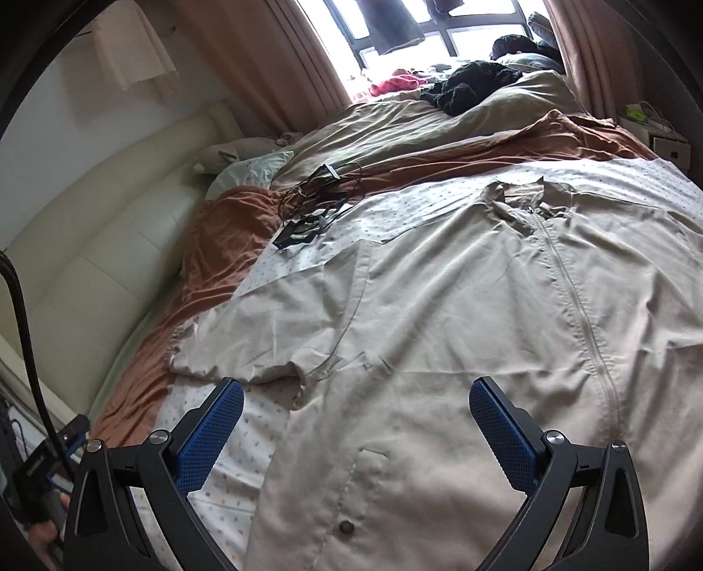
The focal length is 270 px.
Prompt: What's the distance from my viewpoint to pixel (288,319) (centimeters)?
Response: ~45.0cm

Prompt: From the viewpoint of this shot, is pixel (379,526) under 10cm away?
Response: no

Prompt: In this picture, how far from the camera is pixel (433,139) (centimeters)?
Response: ~68.9cm

Prompt: How far does the camera sit from pixel (350,75) (centimeters)?
Response: ~116.4cm

Prompt: Next: depth of pixel (321,224) minus depth of pixel (366,286). Report lengths in centimeters.
Response: ~22.2cm

Prompt: the depth at pixel (336,378) (centimeters)?
Response: ~29.9cm

Prompt: How far is pixel (336,378) located from pixel (350,75) (centimeters)?
Response: ~165.0cm

Prompt: If I drew a straight line from pixel (366,286) to pixel (288,319), how long would it be (centimeters)?
Response: ~14.5cm

